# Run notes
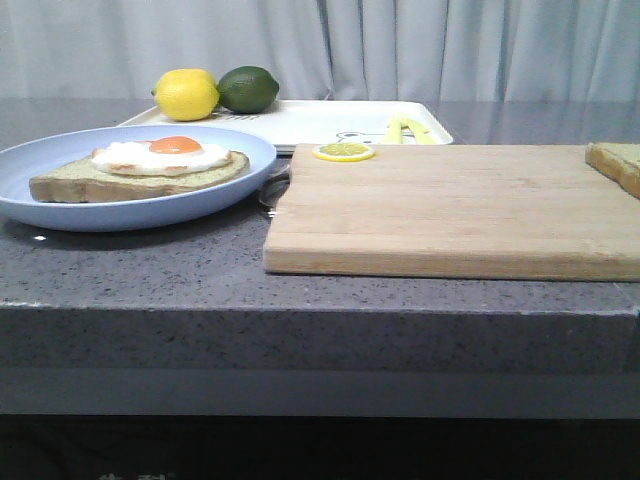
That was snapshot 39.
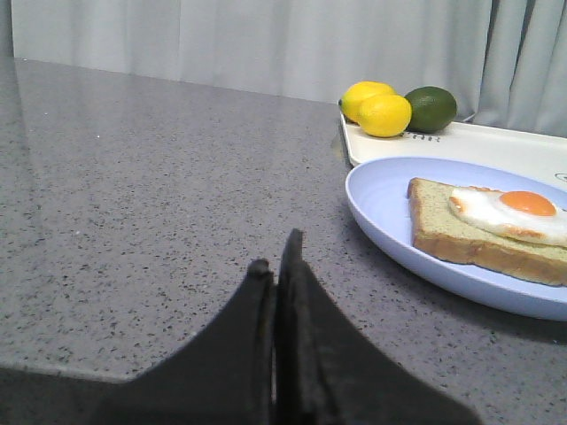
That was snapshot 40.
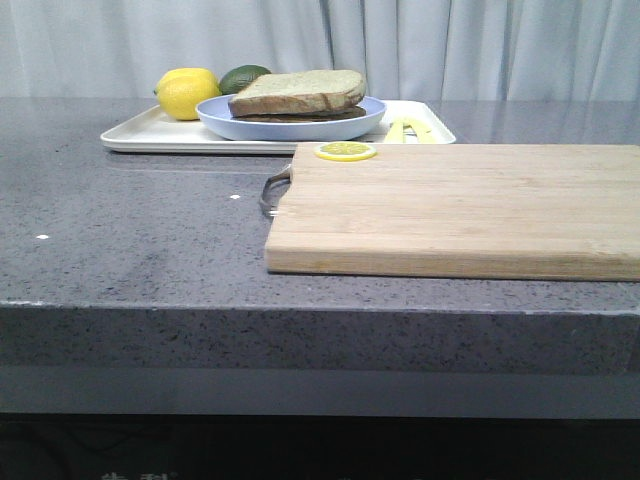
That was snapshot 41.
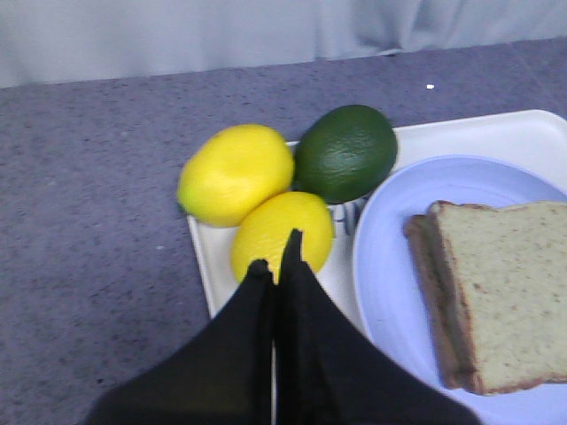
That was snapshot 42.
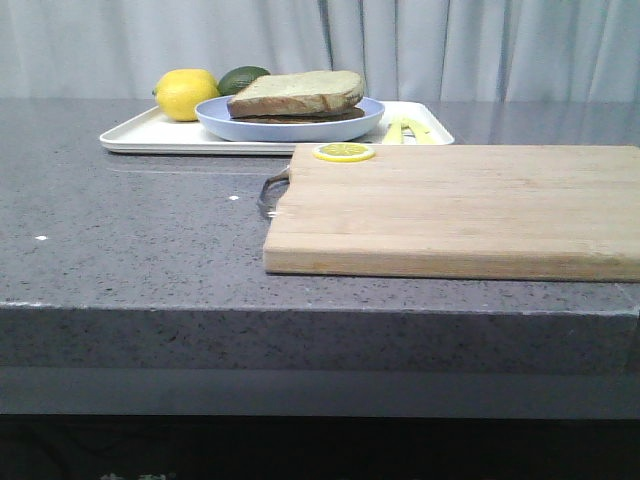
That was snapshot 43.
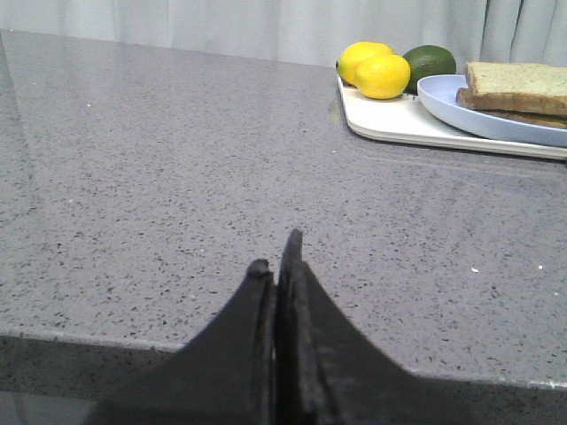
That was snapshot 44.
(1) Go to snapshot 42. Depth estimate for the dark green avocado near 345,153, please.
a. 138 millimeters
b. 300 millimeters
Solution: b
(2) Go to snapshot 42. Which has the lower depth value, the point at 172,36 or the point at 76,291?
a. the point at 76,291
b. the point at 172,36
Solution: a
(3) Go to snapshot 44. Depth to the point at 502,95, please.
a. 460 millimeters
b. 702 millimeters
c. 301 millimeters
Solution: a
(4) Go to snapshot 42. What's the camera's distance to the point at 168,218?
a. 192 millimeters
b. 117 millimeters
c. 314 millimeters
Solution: c
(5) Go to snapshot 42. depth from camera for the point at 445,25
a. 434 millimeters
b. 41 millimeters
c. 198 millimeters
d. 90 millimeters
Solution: a
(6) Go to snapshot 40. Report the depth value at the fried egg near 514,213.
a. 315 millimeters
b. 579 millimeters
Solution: a
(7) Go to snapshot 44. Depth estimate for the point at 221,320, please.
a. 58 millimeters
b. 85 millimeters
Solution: b
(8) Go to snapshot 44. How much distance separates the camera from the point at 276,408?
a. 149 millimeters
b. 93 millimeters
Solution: b
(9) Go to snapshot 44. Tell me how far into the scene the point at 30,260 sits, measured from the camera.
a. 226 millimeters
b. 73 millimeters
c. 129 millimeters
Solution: a
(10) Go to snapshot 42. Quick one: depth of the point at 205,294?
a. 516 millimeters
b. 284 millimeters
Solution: b
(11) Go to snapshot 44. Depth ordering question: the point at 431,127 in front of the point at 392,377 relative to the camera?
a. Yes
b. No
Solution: b
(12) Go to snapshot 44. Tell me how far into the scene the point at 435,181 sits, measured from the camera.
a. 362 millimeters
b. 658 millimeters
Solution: a
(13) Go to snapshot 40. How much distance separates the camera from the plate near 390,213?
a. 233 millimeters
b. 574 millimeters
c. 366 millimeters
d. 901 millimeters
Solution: c
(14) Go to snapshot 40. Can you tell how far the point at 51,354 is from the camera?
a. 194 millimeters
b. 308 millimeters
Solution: a
